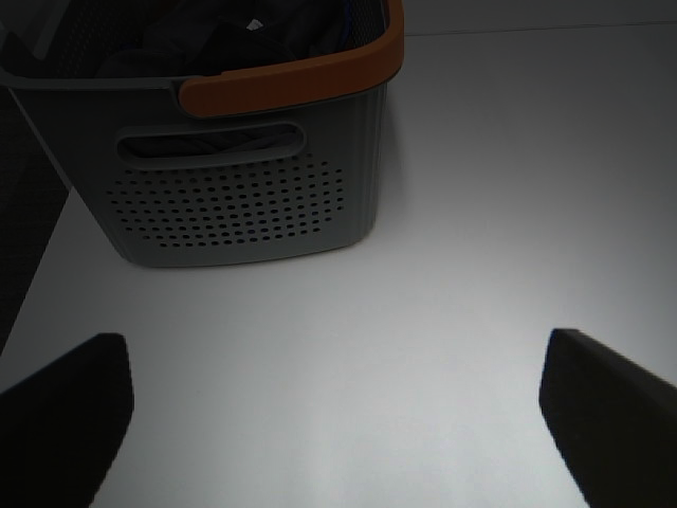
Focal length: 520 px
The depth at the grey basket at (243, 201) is 38.3cm.
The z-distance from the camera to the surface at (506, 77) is 62.2cm.
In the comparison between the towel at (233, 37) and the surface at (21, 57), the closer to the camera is the surface at (21, 57).
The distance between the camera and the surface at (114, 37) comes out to 53.2cm.
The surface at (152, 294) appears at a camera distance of 43.4cm.
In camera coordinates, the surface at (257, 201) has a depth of 38.6cm.
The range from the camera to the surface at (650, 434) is 8.5cm.
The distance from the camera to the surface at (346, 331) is 40.5cm.
